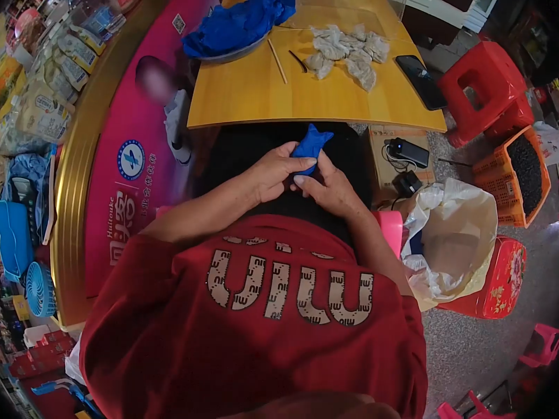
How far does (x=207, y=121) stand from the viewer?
0.415 m

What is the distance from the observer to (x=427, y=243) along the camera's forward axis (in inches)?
29.28

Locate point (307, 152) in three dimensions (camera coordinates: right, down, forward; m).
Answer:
(0.044, -0.087, 0.322)

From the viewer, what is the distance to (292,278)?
19.5 cm

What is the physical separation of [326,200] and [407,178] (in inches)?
19.93

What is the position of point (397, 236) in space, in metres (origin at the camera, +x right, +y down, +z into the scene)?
(0.214, 0.050, 0.345)

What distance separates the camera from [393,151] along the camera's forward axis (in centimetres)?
70.3

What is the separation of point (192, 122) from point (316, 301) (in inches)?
16.65

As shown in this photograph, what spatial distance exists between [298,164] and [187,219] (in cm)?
17.7

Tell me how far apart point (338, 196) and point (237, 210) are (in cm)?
14.7

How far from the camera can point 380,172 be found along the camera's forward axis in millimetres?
705

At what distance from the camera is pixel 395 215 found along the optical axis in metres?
0.355

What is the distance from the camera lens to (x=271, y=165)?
30.2cm

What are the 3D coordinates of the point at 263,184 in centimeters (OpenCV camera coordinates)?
(-2.3, -3.5, 30.2)

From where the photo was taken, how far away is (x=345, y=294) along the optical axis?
0.190 m

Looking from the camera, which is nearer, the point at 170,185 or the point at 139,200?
the point at 139,200

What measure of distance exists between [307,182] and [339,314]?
0.194 metres

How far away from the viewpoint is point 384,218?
0.355 metres

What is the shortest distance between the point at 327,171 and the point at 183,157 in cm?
47.4
